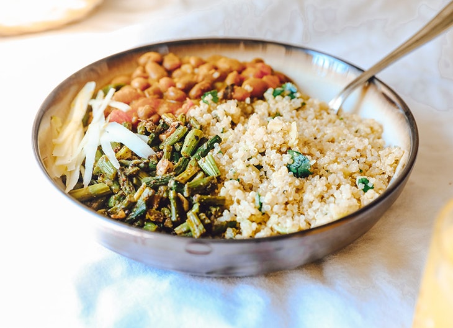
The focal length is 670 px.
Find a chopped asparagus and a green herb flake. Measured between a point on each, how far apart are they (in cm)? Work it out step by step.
Chopped asparagus: pixel (90, 192), depth ≈ 35.1 cm
Green herb flake: pixel (299, 165), depth ≈ 34.9 cm
Offset in the image plane ≈ 10.9 cm
Depth offset = 35.1 - 34.9 = 0.2 cm
Total distance = √(offset in the image plane² + depth offset²) = √(10.9² + 0.2²) = 10.9 cm
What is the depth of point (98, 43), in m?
0.520
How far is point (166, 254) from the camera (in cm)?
30.4
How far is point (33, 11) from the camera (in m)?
0.525
